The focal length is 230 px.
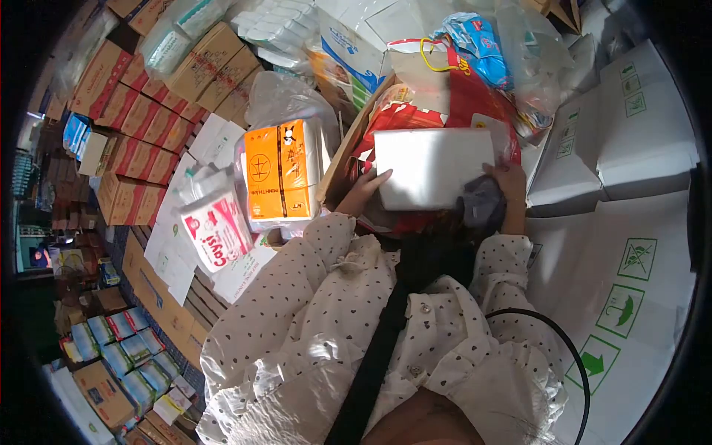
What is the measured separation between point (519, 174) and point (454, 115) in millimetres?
237

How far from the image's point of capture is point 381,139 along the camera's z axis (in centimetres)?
52.0

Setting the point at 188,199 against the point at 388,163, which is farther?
the point at 188,199

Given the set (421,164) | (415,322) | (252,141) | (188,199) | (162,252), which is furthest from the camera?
(162,252)

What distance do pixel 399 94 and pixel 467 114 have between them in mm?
234

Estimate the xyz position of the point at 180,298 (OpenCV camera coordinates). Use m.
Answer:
(-1.495, 0.649, 1.389)

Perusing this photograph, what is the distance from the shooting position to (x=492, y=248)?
14.26 inches

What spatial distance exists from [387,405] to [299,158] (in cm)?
60.4

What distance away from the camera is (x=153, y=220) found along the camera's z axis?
1.469m

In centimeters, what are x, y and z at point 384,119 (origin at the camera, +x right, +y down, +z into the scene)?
(7.6, -30.8, 64.2)

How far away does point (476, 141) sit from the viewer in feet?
1.519

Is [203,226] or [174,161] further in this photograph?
[174,161]

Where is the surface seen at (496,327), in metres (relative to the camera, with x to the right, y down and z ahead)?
(0.197, 0.153, 0.257)

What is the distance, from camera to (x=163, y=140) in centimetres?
124.0

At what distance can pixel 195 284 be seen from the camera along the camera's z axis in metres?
1.453

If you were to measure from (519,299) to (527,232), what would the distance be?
19.8 centimetres

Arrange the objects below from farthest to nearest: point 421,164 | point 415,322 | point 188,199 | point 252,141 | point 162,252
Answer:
point 162,252, point 188,199, point 252,141, point 421,164, point 415,322

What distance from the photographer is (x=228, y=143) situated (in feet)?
4.735

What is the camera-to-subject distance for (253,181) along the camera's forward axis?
2.120 ft

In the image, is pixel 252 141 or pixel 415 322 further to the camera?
pixel 252 141

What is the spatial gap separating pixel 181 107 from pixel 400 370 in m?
2.137

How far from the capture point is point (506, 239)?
13.69 inches

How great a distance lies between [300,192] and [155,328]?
2532mm
